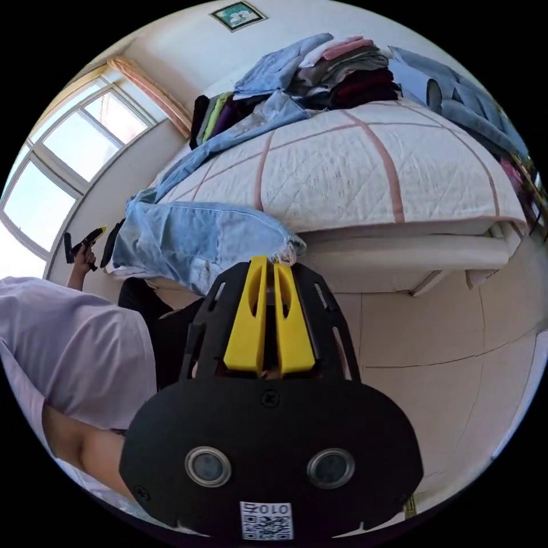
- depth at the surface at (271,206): 222 millimetres
